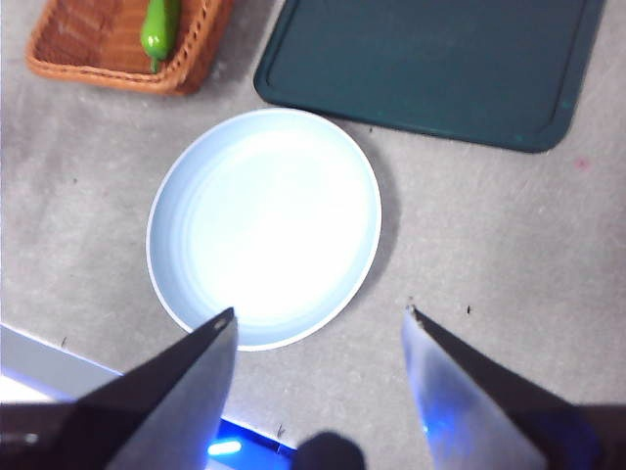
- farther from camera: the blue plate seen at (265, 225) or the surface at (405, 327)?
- The blue plate seen at (265, 225)
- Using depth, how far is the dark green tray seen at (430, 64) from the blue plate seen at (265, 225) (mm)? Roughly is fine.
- 193 mm
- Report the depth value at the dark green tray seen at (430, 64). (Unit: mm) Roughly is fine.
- 368 mm
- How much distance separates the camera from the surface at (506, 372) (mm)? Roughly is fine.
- 92 mm
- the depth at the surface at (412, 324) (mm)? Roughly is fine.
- 120 mm
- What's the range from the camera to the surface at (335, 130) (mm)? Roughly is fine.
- 348 mm
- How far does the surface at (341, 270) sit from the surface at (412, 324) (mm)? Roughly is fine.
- 224 mm
